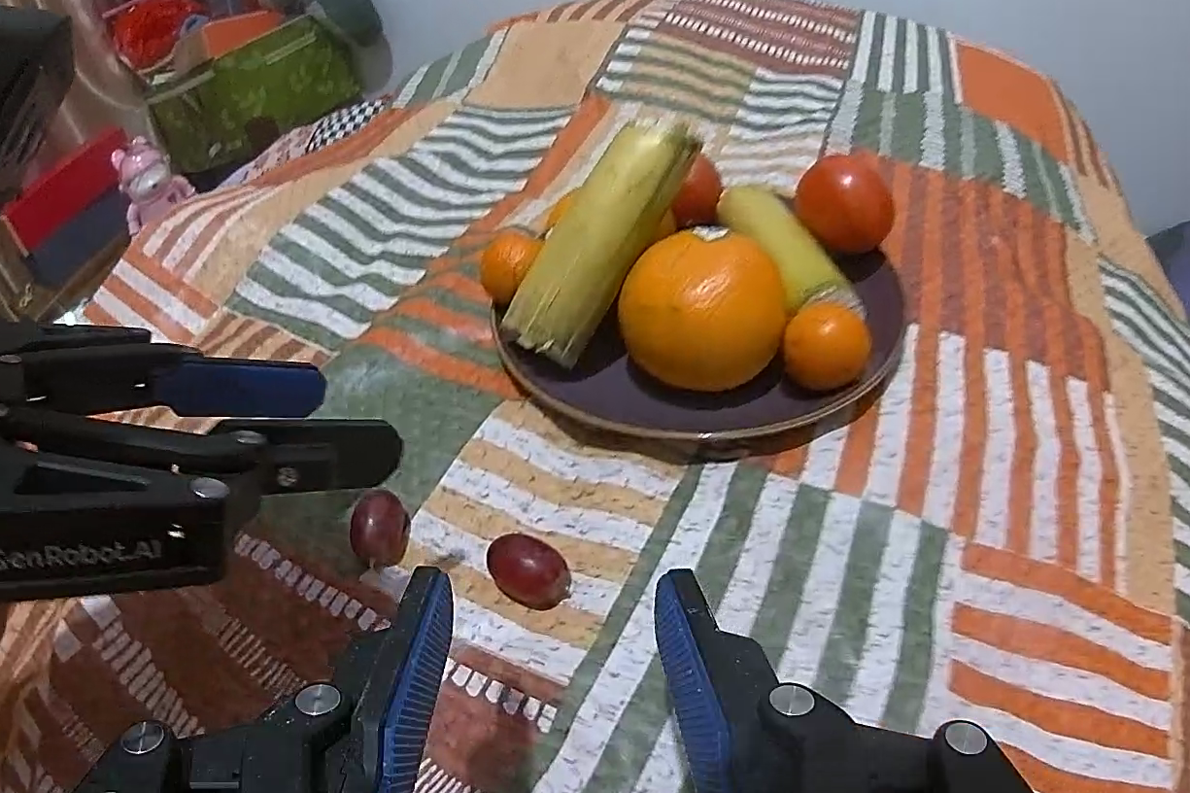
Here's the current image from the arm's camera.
Check this for me: is the corn cob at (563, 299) narrower than 1.5 centimetres?
Answer:
No.
Using the wrist camera's axes, express the position of the dark plate at (606, 392) relative to the corn cob at (563, 299) as left/right, up/down and forward/back distances.
Answer:
Right 1.8 centimetres; down 3.5 centimetres; forward 1.6 centimetres.
